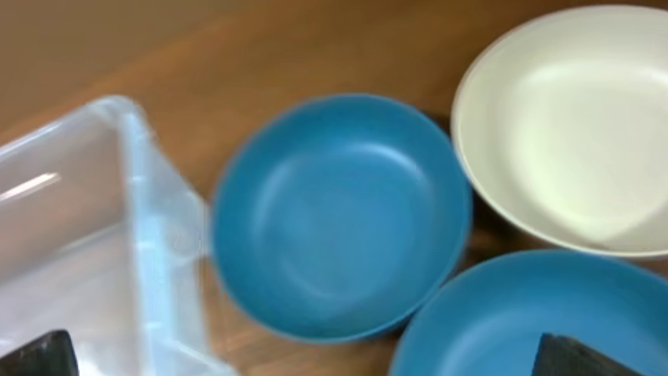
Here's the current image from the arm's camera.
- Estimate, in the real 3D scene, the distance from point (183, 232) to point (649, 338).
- 0.347 meters
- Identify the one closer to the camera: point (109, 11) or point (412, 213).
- Point (412, 213)
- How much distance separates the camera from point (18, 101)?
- 0.571 meters
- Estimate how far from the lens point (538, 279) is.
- 0.313 meters
